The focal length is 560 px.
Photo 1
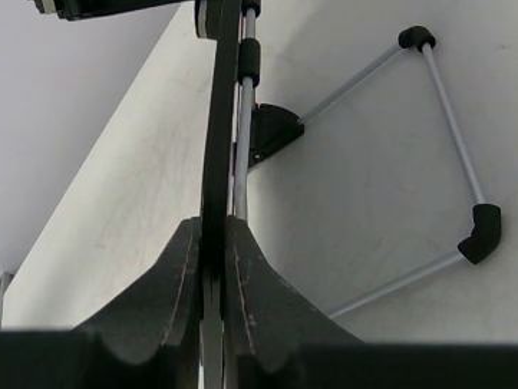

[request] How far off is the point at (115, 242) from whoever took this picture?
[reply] 57.5 centimetres.
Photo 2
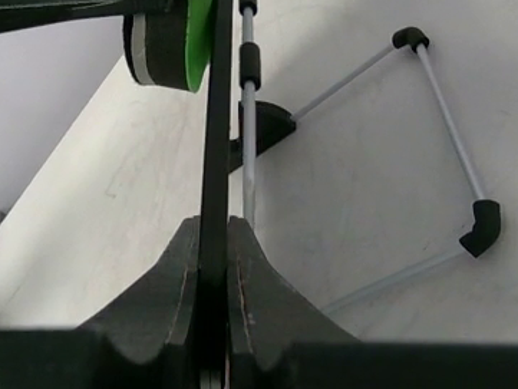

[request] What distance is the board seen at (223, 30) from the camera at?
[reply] 15.1 centimetres.
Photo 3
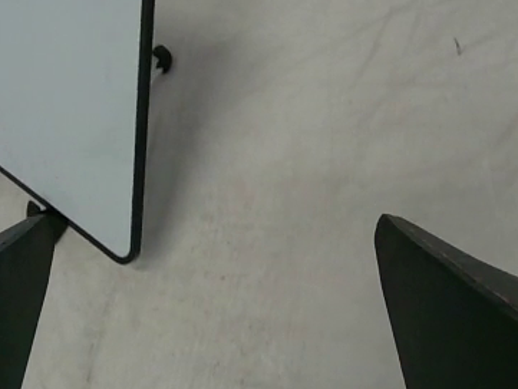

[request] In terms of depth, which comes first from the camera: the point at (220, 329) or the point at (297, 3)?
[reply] The point at (220, 329).
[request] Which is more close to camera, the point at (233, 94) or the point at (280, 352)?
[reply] The point at (280, 352).
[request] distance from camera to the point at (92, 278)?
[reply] 39.3 centimetres.
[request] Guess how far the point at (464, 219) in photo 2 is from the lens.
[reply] 27.0 centimetres.
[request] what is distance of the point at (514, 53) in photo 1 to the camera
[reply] 27.4 centimetres.
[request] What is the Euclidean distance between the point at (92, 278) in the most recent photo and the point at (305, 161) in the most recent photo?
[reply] 17.2 centimetres.
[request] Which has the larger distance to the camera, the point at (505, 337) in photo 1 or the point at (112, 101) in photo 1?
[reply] The point at (112, 101) in photo 1.
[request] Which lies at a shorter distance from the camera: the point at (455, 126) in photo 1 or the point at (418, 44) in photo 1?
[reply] The point at (455, 126) in photo 1.
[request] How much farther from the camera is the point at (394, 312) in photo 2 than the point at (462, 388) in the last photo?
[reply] 17.1 centimetres.
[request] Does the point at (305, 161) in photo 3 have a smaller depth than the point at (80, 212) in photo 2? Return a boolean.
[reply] True
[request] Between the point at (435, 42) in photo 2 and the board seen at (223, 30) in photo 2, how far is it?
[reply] 22.3 centimetres.
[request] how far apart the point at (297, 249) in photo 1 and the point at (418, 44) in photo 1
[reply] 13.8 centimetres.
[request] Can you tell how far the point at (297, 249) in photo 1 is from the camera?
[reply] 33.7 centimetres.
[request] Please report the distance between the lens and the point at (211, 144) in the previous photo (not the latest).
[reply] 12.8 centimetres.
